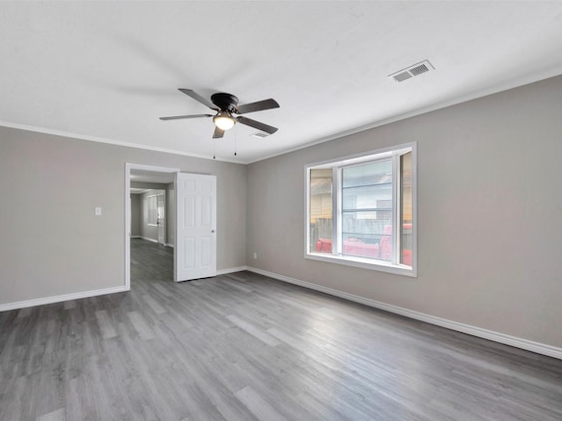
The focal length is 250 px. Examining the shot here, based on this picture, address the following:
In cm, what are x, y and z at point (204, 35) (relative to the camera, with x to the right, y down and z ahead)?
(-54, -124, 175)

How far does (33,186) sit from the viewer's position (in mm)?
3522

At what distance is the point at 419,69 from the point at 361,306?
296 centimetres

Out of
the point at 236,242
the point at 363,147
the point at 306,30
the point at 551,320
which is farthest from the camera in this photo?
the point at 236,242

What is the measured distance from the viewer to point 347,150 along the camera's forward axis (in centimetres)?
400

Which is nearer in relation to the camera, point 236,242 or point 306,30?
point 306,30

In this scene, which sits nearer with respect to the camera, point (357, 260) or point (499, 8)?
point (499, 8)

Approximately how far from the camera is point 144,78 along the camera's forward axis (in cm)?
227

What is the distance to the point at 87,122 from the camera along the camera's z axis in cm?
336

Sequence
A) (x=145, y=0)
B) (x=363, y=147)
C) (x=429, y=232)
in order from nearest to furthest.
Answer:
1. (x=145, y=0)
2. (x=429, y=232)
3. (x=363, y=147)

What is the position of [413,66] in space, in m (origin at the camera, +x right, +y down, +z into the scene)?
(1.13, -1.24, 2.22)

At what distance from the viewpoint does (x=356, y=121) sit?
3514 millimetres

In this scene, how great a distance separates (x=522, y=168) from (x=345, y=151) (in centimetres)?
207

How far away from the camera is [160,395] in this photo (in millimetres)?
1801

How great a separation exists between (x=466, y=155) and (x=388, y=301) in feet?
6.64

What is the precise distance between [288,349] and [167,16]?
2868 millimetres

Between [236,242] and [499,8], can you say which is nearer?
[499,8]

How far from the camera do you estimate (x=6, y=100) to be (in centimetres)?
266

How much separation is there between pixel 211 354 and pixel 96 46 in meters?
2.75

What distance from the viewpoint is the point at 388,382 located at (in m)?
2.01

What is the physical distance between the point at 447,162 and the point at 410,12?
189 centimetres

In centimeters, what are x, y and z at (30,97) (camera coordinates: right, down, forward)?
(-270, -122, 260)

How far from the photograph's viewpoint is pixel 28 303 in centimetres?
344
